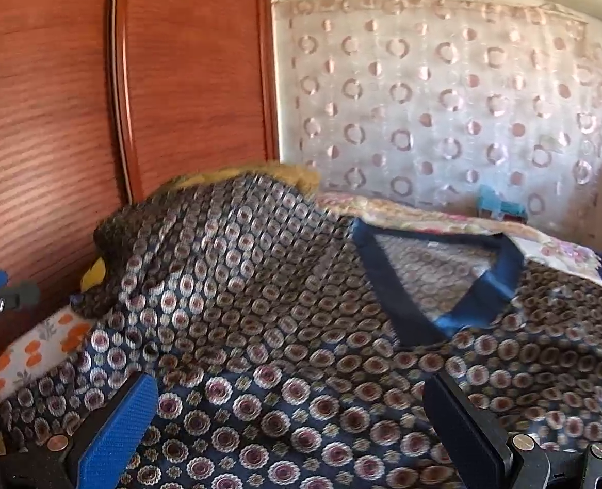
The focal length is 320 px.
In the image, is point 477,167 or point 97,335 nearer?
point 97,335

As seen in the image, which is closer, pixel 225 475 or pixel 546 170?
pixel 225 475

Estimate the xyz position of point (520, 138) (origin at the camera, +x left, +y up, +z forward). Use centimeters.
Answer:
(-127.9, 66.5, 149.0)

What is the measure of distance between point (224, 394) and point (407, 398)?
12.9 centimetres

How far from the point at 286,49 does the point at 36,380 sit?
230.0 centimetres

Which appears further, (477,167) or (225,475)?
(477,167)

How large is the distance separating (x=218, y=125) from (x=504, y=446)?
1138 mm

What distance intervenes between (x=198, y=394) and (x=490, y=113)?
1.995 metres

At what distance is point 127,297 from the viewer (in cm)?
27.1

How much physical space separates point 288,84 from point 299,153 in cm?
51.8

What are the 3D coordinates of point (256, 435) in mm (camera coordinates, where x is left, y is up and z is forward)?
(28, -120, 176)

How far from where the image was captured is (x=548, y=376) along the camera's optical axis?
18.2 centimetres

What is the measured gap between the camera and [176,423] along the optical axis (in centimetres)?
18.0

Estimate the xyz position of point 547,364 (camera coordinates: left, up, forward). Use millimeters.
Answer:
(-203, -91, 191)

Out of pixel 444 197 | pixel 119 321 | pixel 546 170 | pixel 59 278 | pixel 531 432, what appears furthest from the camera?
pixel 444 197

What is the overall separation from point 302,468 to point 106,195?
0.812m

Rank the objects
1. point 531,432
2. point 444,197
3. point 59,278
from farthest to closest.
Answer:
point 444,197 > point 59,278 > point 531,432

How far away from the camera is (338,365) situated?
9.17 inches

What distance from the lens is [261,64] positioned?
1.151m

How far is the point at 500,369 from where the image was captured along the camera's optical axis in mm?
203

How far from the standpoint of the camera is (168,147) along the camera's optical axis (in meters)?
0.867

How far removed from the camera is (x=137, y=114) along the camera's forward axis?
740mm

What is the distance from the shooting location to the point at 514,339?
8.72 inches
